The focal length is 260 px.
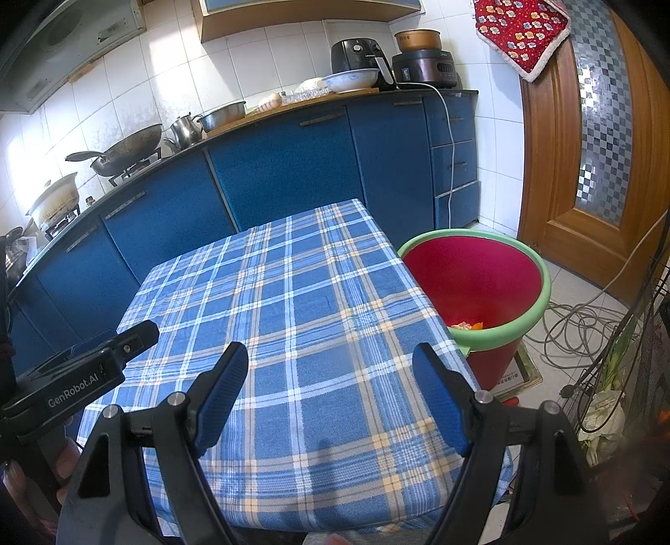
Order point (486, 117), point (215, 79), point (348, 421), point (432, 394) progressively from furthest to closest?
point (486, 117) > point (215, 79) > point (348, 421) > point (432, 394)

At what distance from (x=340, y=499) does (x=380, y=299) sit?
217 millimetres

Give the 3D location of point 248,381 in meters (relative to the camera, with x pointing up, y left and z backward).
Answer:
(-0.110, 0.089, -0.248)

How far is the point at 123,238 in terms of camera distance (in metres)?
0.58

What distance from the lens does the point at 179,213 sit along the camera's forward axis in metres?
0.64

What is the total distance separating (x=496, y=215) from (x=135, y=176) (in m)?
1.63

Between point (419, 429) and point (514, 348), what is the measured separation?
0.26m

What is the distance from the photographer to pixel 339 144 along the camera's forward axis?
0.78m

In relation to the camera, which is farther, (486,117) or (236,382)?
(486,117)

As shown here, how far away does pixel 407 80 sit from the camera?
89.6 cm

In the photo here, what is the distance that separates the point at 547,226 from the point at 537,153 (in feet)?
1.13

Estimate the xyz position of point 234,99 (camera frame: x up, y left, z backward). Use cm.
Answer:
(82.9, 45.3, -92.2)

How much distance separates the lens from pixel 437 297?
19.47 inches

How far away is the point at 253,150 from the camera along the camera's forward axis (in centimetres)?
66.1

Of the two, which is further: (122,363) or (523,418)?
(122,363)

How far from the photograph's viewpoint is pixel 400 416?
0.608 ft

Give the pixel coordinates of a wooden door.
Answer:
[586,147]

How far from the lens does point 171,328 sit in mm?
354
